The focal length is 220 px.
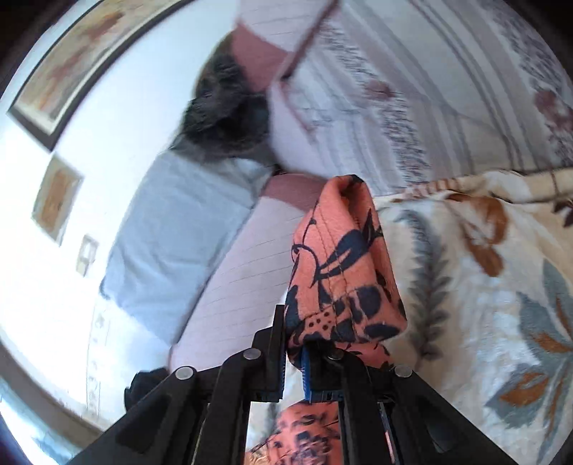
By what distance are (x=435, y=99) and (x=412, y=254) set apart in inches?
8.91

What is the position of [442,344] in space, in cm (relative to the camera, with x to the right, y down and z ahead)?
(16.2, 9.8, 17.7)

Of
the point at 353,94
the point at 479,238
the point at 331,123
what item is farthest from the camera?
the point at 331,123

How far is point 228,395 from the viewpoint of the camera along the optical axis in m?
0.052

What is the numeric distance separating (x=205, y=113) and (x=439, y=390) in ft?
2.511

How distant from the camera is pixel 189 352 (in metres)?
0.527

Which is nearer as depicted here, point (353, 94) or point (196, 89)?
point (353, 94)

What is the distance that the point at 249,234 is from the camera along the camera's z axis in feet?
1.838

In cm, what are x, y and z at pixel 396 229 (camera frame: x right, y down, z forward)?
(17.5, -3.7, 33.4)

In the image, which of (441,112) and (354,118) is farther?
(354,118)

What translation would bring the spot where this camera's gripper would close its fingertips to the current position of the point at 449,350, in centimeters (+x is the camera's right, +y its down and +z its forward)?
(16.3, 6.5, 3.7)

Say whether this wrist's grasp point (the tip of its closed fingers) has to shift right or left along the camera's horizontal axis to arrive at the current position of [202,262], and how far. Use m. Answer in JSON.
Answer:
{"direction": "left", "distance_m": 0.250}

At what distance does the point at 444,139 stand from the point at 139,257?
31.17 inches

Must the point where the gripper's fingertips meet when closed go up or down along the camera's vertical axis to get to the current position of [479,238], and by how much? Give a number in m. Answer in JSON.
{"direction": "up", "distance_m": 0.052}

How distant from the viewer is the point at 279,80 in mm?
423

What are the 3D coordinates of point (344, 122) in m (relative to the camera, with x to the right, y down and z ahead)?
(0.104, -0.249, 0.360)

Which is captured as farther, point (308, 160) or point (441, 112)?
point (308, 160)

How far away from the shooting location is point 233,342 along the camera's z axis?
0.498 metres

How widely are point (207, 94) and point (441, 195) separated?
2.080 ft

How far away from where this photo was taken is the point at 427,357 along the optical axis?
0.608 ft

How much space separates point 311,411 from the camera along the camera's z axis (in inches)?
8.80

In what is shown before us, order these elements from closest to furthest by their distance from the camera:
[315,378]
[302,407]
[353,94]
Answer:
[315,378] < [302,407] < [353,94]

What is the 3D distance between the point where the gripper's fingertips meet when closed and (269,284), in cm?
38.0

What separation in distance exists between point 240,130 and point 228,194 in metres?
0.209

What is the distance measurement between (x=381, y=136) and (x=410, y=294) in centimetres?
25.5

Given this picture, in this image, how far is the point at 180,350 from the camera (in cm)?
55.9

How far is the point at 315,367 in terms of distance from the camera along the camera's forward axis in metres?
0.070
